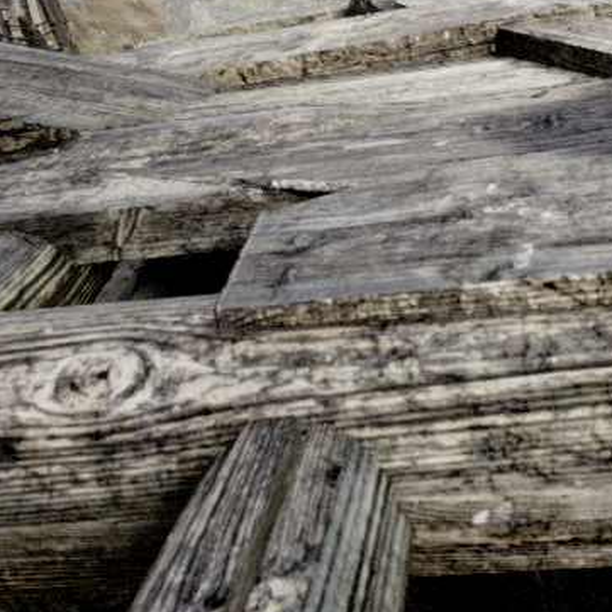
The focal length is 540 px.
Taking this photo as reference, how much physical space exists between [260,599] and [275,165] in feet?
3.23

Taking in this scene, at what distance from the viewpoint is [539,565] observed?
0.71 meters

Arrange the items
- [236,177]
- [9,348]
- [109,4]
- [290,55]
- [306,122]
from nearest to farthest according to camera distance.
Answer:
1. [9,348]
2. [236,177]
3. [306,122]
4. [290,55]
5. [109,4]

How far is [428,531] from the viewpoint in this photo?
692 millimetres

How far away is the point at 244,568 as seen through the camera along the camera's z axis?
0.56 meters

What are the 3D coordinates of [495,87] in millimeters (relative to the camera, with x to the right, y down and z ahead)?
(566, -650, 1536)

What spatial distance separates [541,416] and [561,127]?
2.71 ft

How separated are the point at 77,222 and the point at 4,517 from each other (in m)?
0.75

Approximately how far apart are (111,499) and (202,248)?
0.70m

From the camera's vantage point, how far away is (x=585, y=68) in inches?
58.7

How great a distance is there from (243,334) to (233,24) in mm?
3722

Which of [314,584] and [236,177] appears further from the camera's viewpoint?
[236,177]

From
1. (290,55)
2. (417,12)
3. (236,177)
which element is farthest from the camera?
(417,12)

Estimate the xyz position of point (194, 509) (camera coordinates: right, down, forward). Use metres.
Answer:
(-0.12, 0.23, 0.65)

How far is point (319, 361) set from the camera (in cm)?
73

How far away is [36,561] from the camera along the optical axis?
833mm

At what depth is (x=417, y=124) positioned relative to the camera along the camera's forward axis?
4.50 feet

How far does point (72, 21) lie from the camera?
76.0 feet

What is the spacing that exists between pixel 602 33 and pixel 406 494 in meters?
1.65

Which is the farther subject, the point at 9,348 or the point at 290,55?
the point at 290,55

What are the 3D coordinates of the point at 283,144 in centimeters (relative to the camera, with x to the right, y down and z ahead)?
(-5, -41, 142)

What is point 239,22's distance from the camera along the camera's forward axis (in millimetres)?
3927

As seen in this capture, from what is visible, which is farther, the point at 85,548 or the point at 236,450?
the point at 85,548
